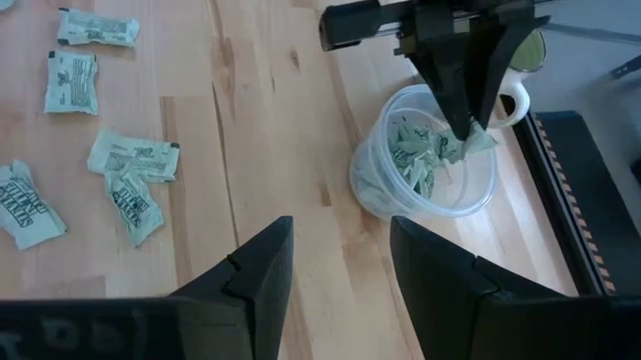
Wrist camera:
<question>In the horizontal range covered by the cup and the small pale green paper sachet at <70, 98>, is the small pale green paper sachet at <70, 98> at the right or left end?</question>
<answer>left</answer>
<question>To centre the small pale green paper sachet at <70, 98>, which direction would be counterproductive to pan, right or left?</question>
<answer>right</answer>
